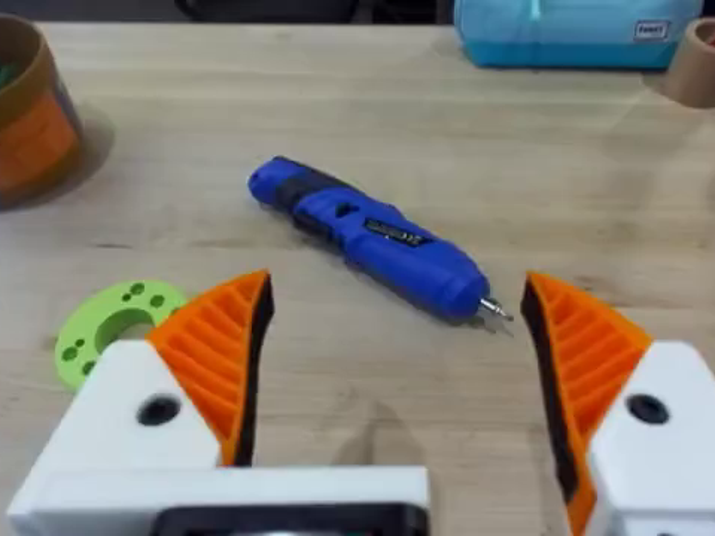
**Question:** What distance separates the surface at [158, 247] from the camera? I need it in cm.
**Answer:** 32.4 cm

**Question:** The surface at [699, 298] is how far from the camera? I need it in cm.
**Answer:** 28.2 cm

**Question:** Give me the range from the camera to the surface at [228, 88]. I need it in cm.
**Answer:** 40.5 cm

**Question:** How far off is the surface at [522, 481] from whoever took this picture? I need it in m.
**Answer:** 0.234 m

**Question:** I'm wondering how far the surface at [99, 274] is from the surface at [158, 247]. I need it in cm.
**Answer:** 3.5 cm

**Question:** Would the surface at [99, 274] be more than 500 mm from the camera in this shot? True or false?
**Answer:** False

